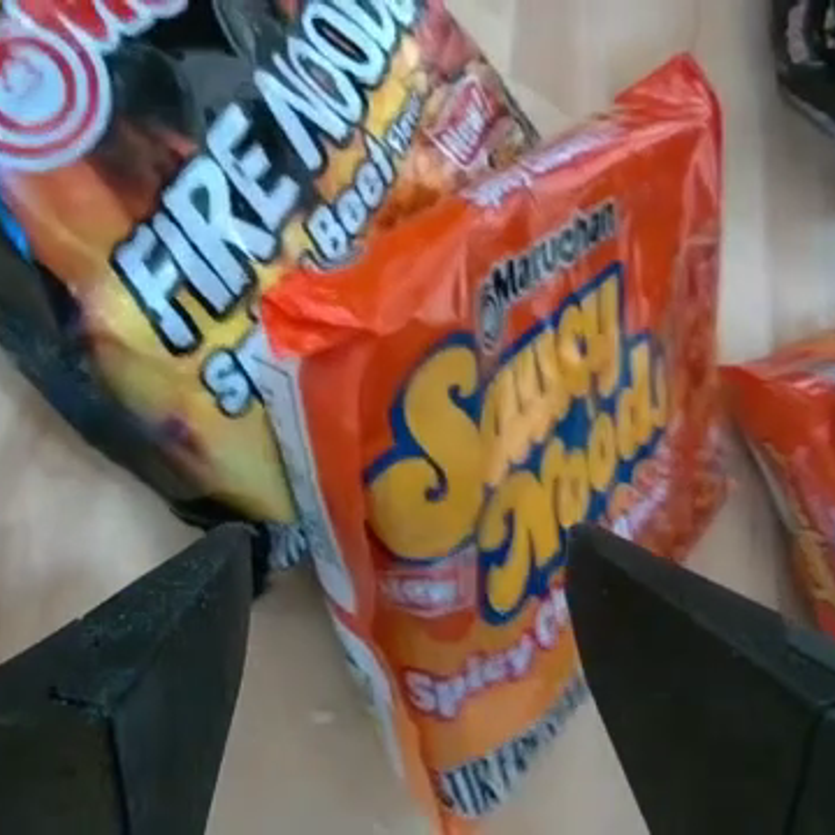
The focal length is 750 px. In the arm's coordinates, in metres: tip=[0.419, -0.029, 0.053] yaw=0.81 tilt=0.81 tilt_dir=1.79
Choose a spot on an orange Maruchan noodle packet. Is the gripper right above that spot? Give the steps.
Orange Maruchan noodle packet: at (488, 379)
Going straight down, the gripper lands at: (409, 557)
Offset right in the picture ~ 0.008 m
Offset up in the picture ~ 0.025 m
Picture right, in the arm's axes = (cos(yaw), sin(yaw)) = (cos(0.81), sin(0.81)) = (0.689, 0.724)
Picture up, in the arm's axes = (-sin(yaw), cos(yaw)) = (-0.724, 0.689)
Move = offset right * picture right + offset up * picture up = 0.008 * (0.689, 0.724) + 0.025 * (-0.724, 0.689) = (-0.013, 0.023) m
Goal = tip + move = (0.419, -0.029) + (-0.013, 0.023) = (0.406, -0.006) m
Length of the move = sqrt((-0.013)**2 + 0.023**2) = 0.026 m
Lined up (within 0.02 m)? 0.026 >= 0.02, so no
